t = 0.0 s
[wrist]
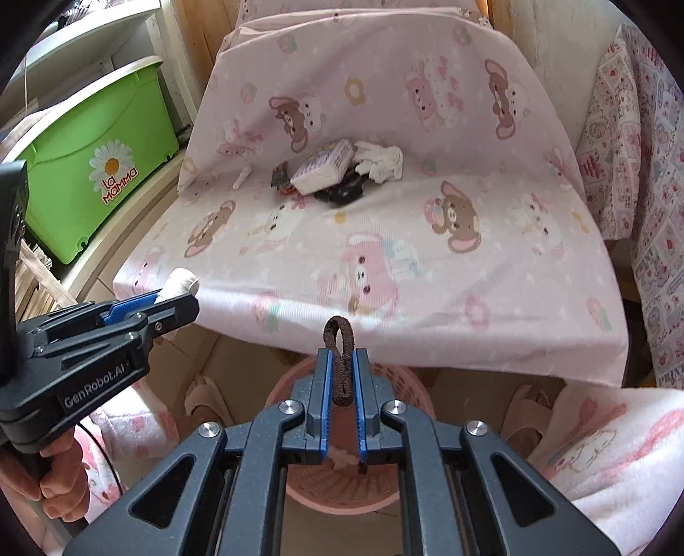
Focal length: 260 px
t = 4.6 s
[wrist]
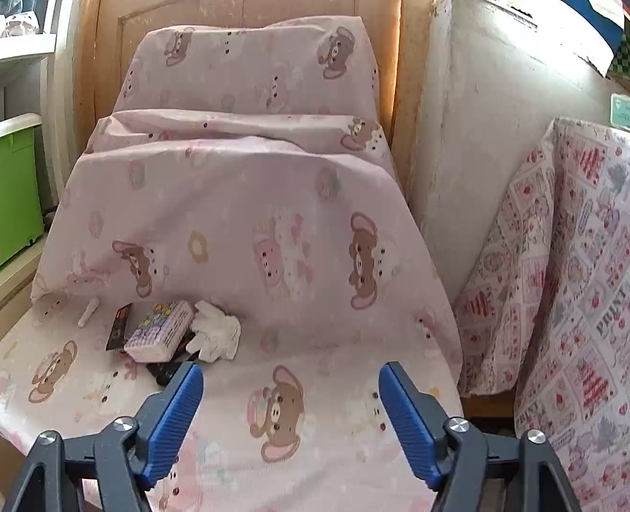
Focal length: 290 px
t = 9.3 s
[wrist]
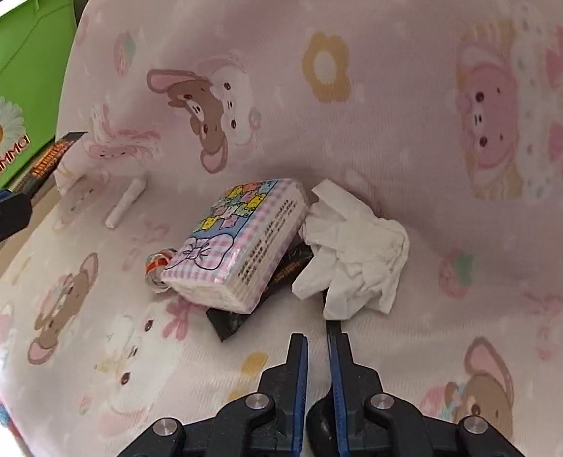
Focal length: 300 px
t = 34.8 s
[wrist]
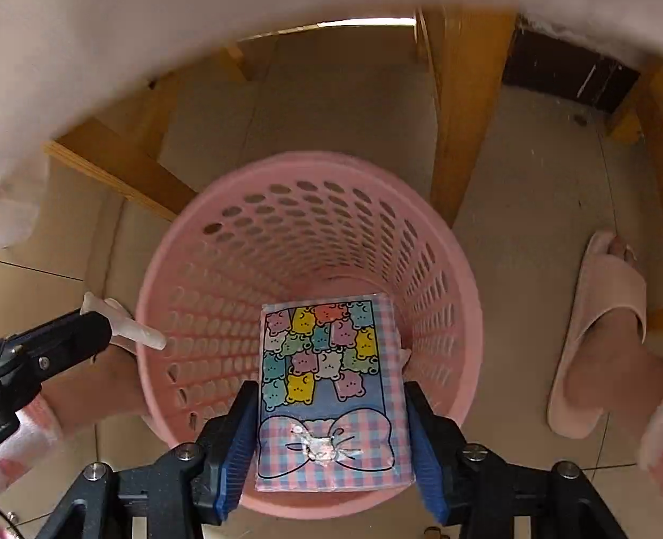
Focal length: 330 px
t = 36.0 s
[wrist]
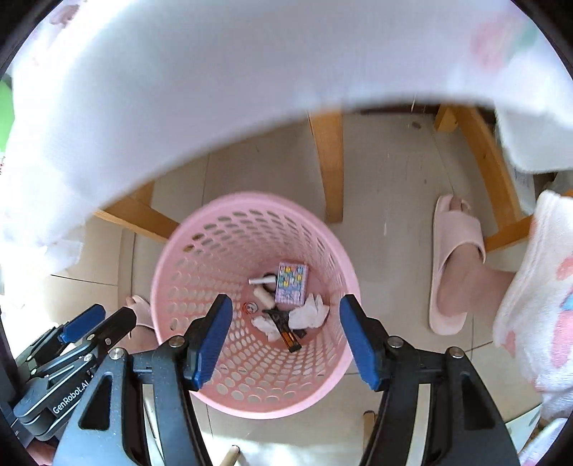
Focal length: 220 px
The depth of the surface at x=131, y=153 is 4.1 centimeters.
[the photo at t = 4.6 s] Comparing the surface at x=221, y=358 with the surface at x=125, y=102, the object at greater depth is the surface at x=125, y=102.
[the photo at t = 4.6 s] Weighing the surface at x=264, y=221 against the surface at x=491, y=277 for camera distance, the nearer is the surface at x=264, y=221.
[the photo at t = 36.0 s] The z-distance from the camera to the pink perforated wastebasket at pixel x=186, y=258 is 26.8 centimeters.
